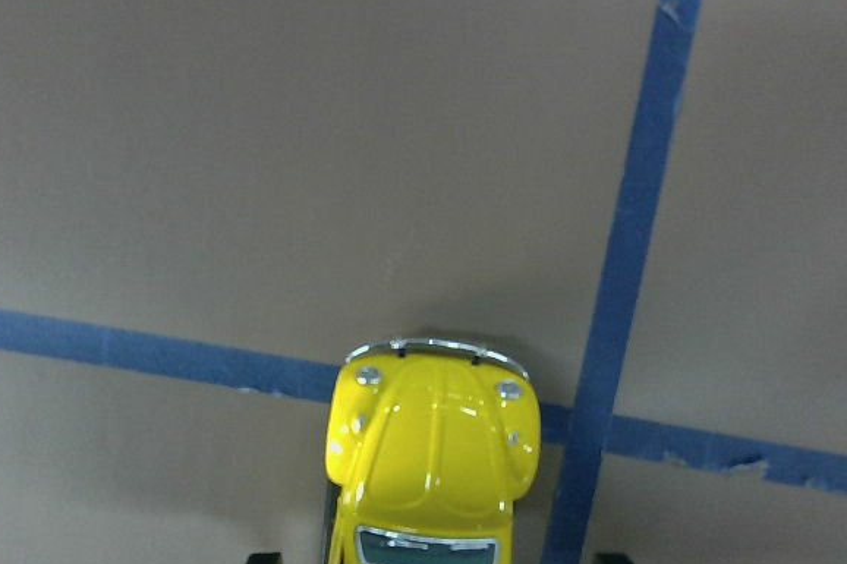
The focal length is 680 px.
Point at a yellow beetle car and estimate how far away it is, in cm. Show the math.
Position in the image: (434, 418)
Edges: (335, 510), (512, 525)
Size in the image = √((512 - 335)² + (525 - 510)²) = 178 px
True size ≈ 3.7 cm
Depth = focal length × true size / size in the image = 680 × 3.7 / 178 = 14.1 cm
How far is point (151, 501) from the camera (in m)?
0.173
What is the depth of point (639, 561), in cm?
17.5
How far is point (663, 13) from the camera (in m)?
0.158
